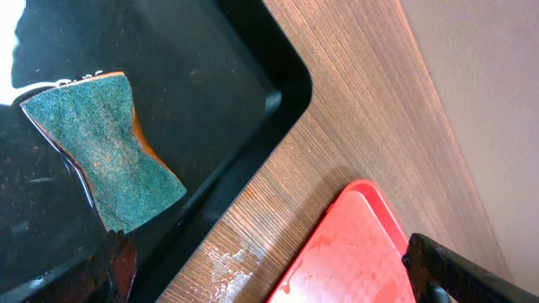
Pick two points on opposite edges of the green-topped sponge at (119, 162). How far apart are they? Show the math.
Physical size ≈ 8.7 cm
Opposite edges: (68, 84), (155, 215)
Apparent size = √((155 − 68)² + (215 − 84)²) = 157 px
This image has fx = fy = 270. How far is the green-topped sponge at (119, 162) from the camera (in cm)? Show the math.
Distance = focal length × physical size ÷ apparent size = 270 × 8.7 ÷ 157 = 15.0 cm
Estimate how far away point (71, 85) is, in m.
0.144
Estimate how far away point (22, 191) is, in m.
0.156
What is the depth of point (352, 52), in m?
0.325
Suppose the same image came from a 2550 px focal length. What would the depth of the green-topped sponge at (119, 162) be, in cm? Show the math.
Distance = focal length × physical size ÷ apparent size = 2550 × 8.7 ÷ 157 = 141.3 cm
